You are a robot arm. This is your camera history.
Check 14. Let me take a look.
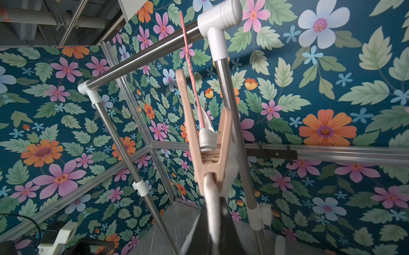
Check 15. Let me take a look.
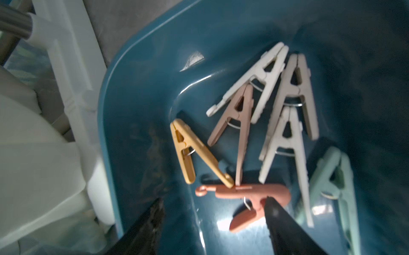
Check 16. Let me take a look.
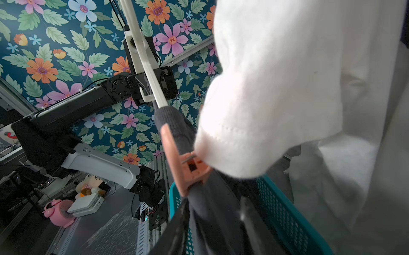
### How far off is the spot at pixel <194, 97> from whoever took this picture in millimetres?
Estimated at 829 mm.

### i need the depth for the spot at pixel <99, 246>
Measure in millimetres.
542 mm, roughly.

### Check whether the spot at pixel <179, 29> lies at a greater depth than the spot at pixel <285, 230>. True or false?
True

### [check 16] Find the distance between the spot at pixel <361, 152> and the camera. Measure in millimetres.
Its depth is about 179 mm.

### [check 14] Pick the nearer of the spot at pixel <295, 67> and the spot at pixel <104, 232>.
The spot at pixel <295, 67> is nearer.

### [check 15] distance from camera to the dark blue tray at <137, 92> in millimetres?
It's roughly 115 mm from the lens.

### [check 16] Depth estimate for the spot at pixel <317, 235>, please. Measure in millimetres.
Maybe 225 mm.

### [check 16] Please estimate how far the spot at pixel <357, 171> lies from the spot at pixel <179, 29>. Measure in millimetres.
The distance is about 769 mm.

